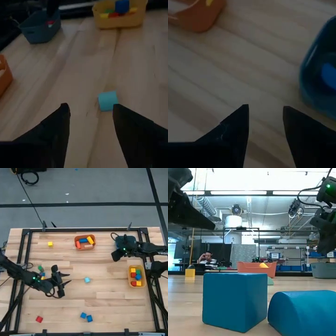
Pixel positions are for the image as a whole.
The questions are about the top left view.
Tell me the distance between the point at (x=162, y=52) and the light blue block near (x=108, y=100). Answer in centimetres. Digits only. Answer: 18.4
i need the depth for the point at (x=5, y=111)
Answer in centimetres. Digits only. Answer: 29.1
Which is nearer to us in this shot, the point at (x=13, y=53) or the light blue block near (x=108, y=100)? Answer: light blue block near (x=108, y=100)
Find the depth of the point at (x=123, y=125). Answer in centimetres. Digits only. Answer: 8.8
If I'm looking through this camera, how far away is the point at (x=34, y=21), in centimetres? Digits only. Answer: 55.5
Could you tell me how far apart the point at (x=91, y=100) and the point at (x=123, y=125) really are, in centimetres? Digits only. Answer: 18.3
